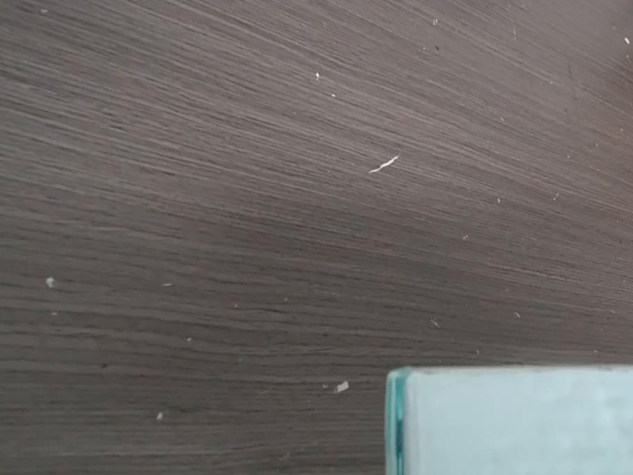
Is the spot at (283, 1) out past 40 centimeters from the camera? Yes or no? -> No
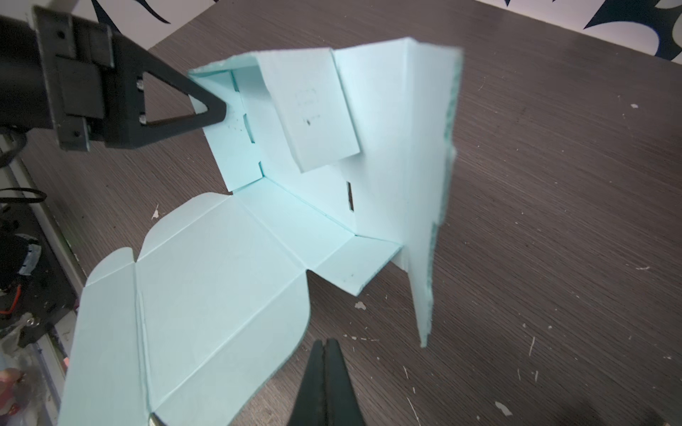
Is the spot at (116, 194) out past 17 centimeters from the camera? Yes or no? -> Yes
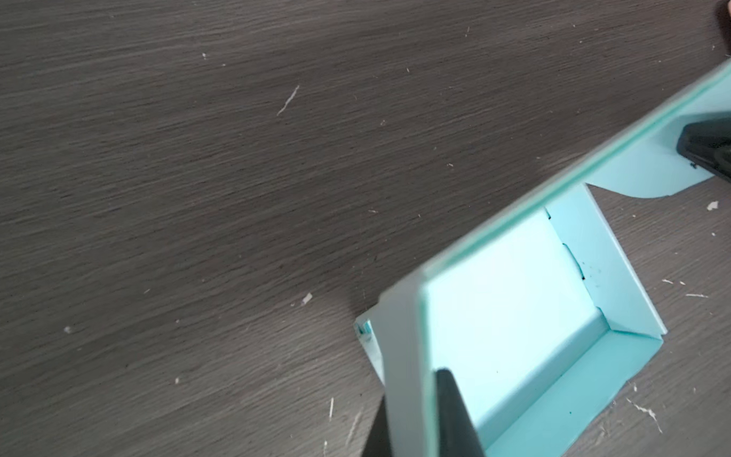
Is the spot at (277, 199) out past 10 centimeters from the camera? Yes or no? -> Yes
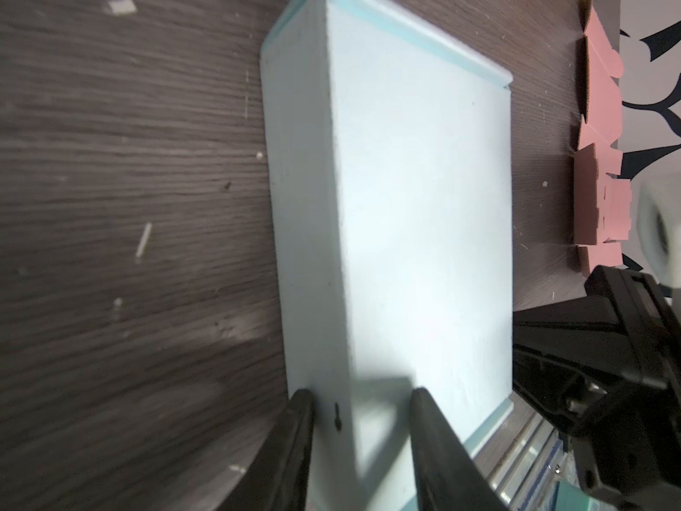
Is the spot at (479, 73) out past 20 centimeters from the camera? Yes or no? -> No
